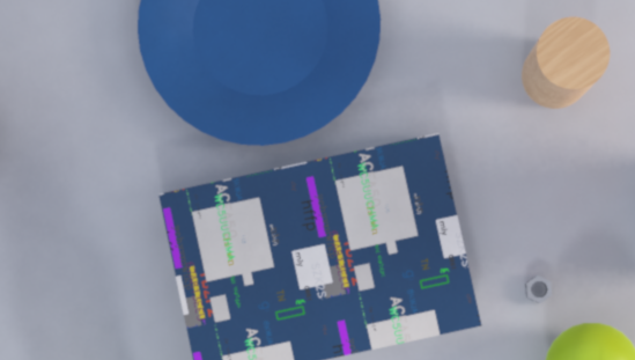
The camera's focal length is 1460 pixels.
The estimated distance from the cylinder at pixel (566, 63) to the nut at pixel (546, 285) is 6.1 in.
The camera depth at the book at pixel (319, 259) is 37.3 in.
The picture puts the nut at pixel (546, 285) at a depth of 37.6 in.
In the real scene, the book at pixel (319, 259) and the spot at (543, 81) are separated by 7.2 in, point to point.
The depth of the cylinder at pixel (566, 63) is 35.0 in.
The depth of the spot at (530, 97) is 38.4 in.
